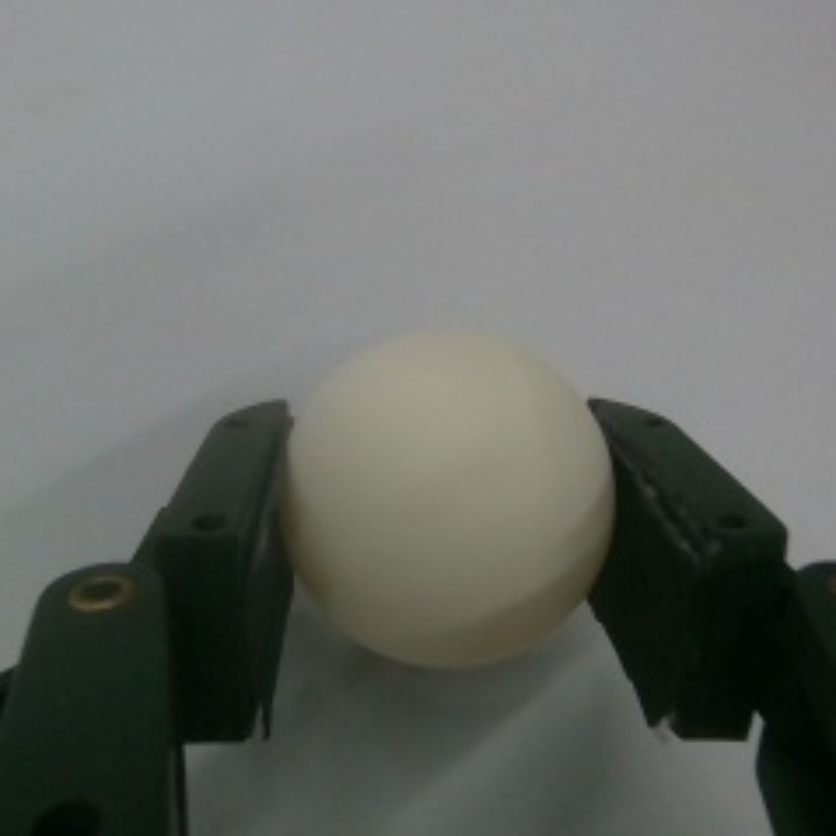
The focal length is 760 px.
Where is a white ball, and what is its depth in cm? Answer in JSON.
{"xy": [449, 505], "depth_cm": 6.7}
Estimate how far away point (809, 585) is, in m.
0.07
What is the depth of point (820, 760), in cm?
6.0
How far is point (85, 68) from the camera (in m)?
0.17
